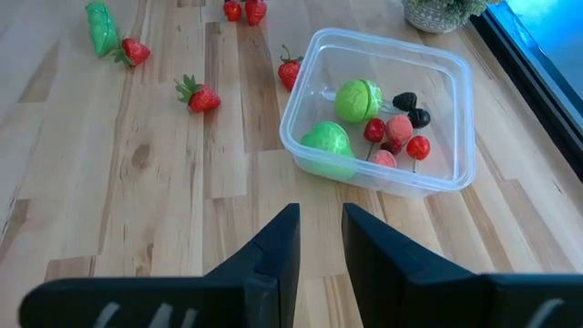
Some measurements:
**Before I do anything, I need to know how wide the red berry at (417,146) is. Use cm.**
It's about 2.4 centimetres across.

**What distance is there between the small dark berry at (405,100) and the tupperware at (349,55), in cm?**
Straight line: 8.6 centimetres.

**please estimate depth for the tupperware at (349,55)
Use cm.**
Approximately 35.5 centimetres.

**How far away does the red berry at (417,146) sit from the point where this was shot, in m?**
Approximately 0.310 metres.

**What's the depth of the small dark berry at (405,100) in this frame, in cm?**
Close to 33.6 centimetres.

